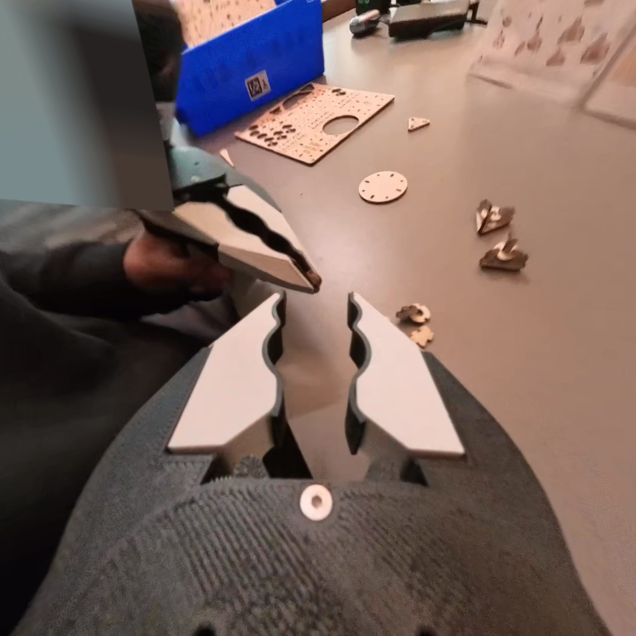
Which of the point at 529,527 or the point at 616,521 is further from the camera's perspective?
the point at 616,521

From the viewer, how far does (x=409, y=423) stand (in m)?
0.069

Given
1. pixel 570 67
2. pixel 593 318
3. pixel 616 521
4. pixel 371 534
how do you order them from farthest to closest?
pixel 570 67
pixel 593 318
pixel 616 521
pixel 371 534

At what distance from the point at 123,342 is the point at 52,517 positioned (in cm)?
10.9

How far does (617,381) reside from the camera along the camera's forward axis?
16.6 centimetres

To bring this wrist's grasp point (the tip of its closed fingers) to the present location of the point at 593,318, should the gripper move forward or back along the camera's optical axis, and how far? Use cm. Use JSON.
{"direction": "forward", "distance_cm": 3.5}

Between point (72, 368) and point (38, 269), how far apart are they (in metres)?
0.112

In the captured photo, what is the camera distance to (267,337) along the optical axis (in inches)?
3.85

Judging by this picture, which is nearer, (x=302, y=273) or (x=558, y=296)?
(x=302, y=273)

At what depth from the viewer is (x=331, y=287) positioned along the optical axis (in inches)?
9.86

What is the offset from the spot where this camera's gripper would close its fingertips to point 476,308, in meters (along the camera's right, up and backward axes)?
(0.124, -0.007, -0.057)

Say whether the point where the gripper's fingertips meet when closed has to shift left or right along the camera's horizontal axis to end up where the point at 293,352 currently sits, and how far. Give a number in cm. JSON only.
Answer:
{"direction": "left", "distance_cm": 2.1}

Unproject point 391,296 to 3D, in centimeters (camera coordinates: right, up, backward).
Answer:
(6.4, 1.9, -23.1)

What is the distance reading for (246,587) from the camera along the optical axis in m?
0.040

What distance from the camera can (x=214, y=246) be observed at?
164 mm

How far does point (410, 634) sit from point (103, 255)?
268 mm

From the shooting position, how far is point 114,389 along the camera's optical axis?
0.169 metres

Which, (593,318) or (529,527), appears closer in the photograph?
(529,527)

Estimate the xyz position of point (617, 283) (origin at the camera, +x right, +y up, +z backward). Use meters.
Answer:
(0.220, 0.026, -0.196)

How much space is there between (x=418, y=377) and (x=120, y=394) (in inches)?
7.11

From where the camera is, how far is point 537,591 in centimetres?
4.0

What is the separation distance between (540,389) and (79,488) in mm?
265

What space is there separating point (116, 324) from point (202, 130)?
0.424 m

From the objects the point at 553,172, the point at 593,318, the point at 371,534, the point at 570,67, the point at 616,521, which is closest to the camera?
the point at 371,534

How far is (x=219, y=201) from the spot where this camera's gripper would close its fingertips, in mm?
120

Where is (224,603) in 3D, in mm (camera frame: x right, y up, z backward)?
(-14, -42, -39)

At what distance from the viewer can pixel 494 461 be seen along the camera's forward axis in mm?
60
